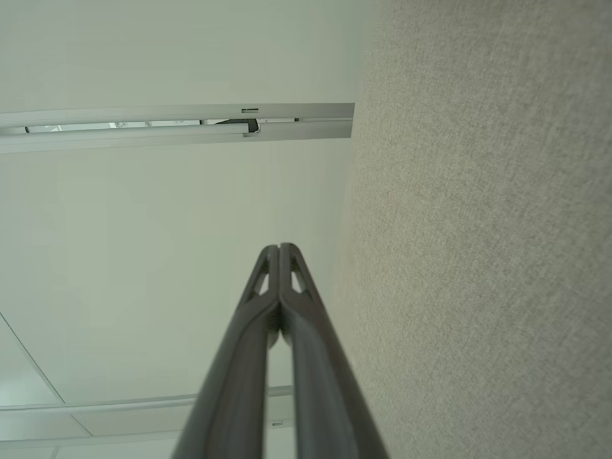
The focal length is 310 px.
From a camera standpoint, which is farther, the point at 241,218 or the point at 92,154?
the point at 241,218

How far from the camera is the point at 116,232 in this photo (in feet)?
2.362

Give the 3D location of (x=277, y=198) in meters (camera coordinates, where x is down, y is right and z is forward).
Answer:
(-0.074, -0.069, 0.763)

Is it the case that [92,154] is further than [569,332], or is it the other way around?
[92,154]

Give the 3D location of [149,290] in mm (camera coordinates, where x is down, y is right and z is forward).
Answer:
(171, -433, 831)

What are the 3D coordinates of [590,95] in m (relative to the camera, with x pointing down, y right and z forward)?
(-0.050, 0.106, 0.124)

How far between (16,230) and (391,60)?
0.862 metres

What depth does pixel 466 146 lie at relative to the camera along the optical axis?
0.619 feet

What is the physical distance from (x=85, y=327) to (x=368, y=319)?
35.57 inches

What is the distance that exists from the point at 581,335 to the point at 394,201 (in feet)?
0.520

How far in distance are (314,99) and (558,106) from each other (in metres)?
0.579

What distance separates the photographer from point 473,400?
0.194m

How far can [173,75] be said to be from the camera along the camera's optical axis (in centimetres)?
58.6

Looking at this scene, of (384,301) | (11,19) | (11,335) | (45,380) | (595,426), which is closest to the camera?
(595,426)

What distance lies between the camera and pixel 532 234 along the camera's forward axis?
0.152 m

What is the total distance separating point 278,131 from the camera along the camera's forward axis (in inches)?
26.75

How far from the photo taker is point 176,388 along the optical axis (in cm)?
108.3

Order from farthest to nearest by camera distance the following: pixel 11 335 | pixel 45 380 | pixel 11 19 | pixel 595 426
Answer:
pixel 45 380, pixel 11 335, pixel 11 19, pixel 595 426

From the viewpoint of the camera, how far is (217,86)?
61.4 cm

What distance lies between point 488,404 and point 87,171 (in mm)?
760

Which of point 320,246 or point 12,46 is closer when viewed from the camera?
point 12,46

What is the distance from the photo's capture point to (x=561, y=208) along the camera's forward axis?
0.455ft

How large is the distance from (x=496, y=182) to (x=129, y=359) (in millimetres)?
1133
